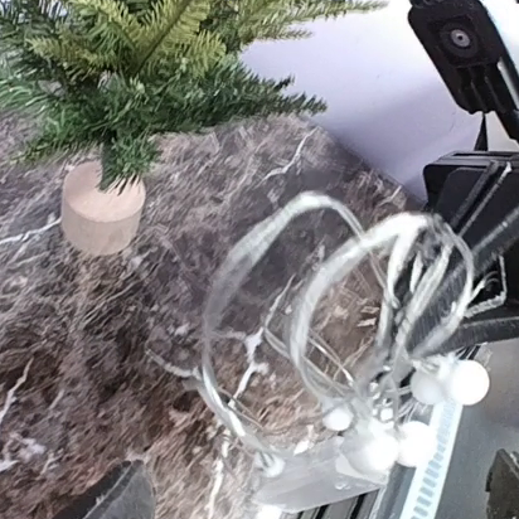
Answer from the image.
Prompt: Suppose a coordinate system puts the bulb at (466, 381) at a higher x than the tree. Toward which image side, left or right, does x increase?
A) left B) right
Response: B) right

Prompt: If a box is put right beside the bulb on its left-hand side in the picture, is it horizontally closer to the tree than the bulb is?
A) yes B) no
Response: A) yes

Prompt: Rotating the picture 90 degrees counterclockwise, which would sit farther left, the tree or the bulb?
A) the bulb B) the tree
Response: B) the tree

